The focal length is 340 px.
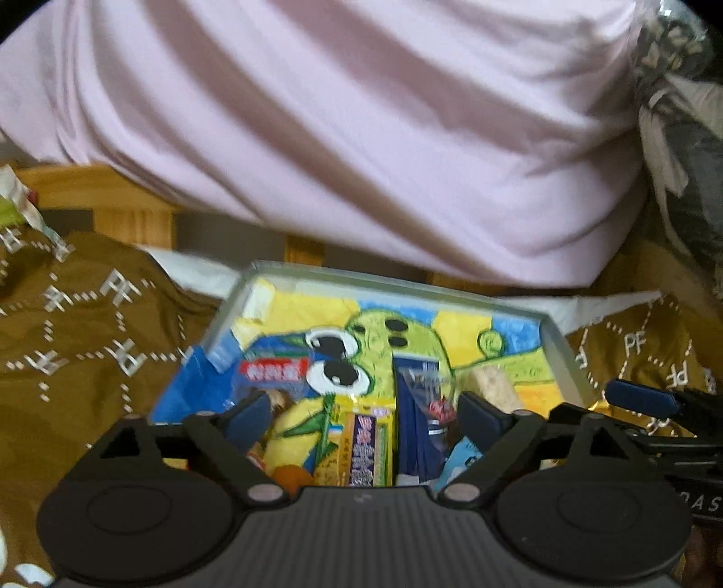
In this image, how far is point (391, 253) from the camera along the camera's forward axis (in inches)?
14.33

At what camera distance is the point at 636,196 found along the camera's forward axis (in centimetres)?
40.5

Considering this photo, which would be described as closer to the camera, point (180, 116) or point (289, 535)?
point (289, 535)

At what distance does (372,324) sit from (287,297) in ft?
0.312

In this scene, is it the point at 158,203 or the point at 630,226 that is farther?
the point at 630,226

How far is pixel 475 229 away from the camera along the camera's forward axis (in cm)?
36.5

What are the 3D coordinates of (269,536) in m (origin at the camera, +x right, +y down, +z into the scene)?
(-0.016, 0.038, 0.047)

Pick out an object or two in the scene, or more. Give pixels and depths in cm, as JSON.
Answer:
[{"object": "pale rice bar", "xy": [493, 385], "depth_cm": 26.1}, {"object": "purple strip", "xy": [362, 448], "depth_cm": 21.8}, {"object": "red-labelled packet", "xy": [271, 371], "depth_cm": 27.0}, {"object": "dark blue wrapper", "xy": [416, 407], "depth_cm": 25.7}, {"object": "shallow grey box", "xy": [565, 358], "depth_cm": 31.3}]

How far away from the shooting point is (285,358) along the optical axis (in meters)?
0.282

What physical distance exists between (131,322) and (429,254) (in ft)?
1.022

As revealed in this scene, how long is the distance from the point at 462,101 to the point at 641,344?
357mm

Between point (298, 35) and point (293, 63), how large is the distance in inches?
1.85

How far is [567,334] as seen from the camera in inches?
13.84

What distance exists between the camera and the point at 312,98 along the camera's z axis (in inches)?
10.93

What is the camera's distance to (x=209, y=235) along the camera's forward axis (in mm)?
363

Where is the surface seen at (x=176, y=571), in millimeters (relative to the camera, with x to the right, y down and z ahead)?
(-29, 40, 34)

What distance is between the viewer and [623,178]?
15.29 inches

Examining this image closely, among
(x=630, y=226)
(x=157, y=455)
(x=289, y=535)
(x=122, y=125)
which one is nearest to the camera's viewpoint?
(x=289, y=535)
